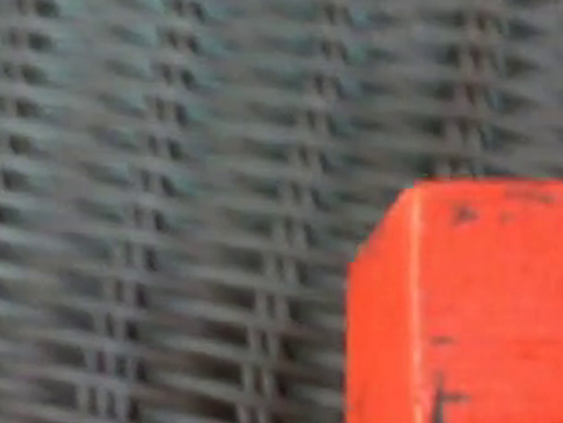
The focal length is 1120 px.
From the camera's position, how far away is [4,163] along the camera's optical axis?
6.85 inches

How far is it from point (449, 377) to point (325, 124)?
82mm

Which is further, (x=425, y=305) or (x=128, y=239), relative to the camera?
(x=128, y=239)

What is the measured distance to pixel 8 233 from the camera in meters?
0.17

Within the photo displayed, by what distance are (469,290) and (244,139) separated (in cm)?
7.9

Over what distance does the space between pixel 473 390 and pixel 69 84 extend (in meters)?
0.10

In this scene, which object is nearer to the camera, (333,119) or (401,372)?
(401,372)

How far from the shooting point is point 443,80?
0.18 meters

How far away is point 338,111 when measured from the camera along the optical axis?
0.18m

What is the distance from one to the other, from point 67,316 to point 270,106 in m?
0.04

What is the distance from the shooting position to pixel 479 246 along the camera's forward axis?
0.10 m

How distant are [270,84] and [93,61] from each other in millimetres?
29

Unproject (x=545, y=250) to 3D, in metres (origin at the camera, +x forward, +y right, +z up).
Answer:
(0.103, 0.023, -0.003)

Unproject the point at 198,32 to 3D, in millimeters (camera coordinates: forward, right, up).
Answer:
(178, -13, 29)

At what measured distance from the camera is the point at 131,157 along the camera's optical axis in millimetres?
174

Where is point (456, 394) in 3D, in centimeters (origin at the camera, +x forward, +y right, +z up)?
(9.8, 1.5, -1.6)

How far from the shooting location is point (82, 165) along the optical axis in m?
0.17

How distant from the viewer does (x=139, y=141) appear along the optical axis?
17.5cm

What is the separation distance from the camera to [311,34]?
0.18 meters

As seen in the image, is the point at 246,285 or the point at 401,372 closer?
the point at 401,372
